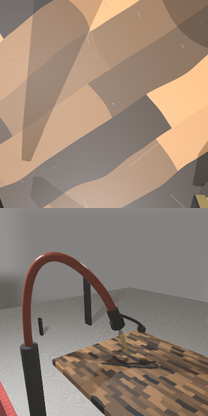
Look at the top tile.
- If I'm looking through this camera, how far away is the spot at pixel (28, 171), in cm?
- Somewhere near 12.8cm.
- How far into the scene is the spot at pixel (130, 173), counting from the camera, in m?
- I'd say 0.119m.
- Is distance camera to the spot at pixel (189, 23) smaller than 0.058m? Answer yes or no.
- no
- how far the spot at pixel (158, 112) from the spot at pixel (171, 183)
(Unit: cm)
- Roughly 4.0cm.
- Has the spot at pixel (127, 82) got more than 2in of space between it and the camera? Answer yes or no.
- yes
